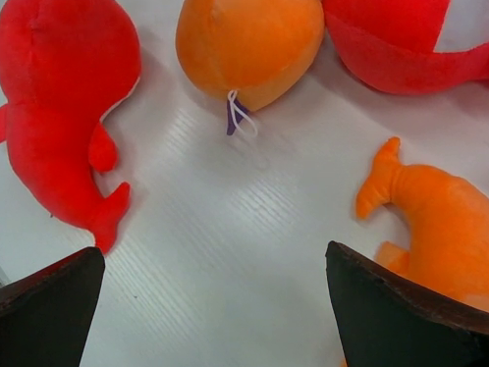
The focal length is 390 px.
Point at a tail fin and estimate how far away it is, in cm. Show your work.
Position in the image: (374, 193)
Opposite edges: (364, 218), (400, 140)
Size in the image = sqrt((400 - 364)^2 + (218 - 140)^2) = 86 px
Actual size: about 6.6 cm
Depth = focal length * actual size / size in the image = 390 * 6.6 / 86 = 29.9 cm
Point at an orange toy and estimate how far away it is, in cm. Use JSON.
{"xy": [467, 254], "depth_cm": 22.1}
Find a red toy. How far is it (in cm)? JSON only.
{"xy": [69, 64], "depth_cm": 28.6}
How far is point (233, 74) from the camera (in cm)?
27.4
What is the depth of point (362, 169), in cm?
30.7
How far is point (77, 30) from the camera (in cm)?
28.0
